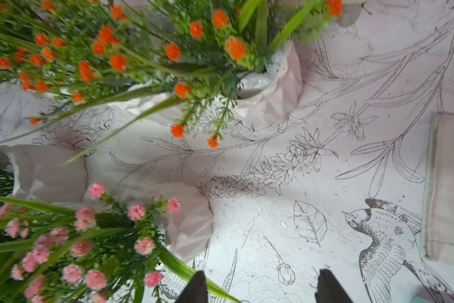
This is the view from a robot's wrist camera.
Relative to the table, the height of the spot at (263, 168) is 0.0 centimetres.
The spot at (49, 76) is 14.8 centimetres above the table.
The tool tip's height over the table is 17.3 centimetres.
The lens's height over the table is 26.9 centimetres.
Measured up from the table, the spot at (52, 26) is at 14.5 centimetres.
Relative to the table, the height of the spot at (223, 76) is 13.6 centimetres.
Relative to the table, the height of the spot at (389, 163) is 0.0 centimetres.
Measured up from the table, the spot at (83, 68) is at 14.7 centimetres.
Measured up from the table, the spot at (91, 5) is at 14.4 centimetres.
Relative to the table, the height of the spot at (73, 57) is 14.8 centimetres.
